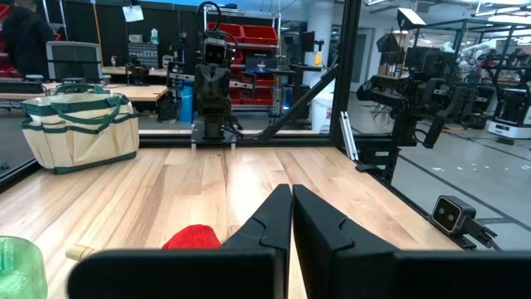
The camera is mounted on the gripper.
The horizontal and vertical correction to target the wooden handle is 227 mm to the left and 155 mm down.
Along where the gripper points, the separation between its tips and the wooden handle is 149 mm.
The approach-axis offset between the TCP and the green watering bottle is 80 mm.
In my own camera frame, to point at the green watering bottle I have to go down.
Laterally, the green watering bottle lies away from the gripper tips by 219 mm to the left.
